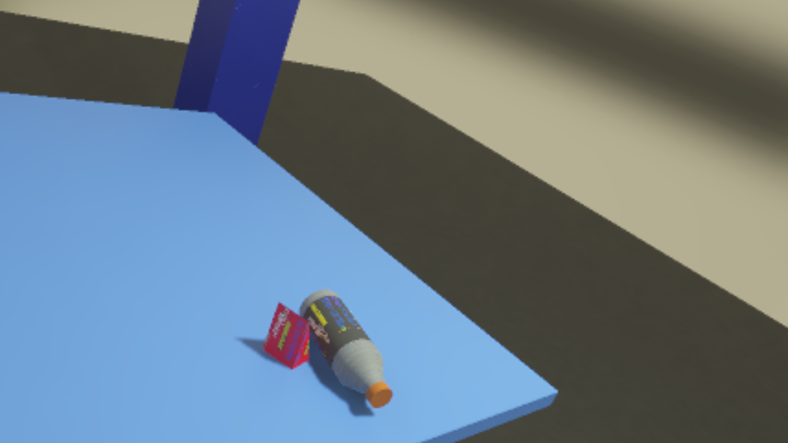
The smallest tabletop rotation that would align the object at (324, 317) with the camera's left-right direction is 60°.
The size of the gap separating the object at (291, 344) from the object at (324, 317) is 2 cm.
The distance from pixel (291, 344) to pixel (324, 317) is 7 cm.
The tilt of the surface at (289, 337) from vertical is 0°.
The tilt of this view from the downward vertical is 70°.
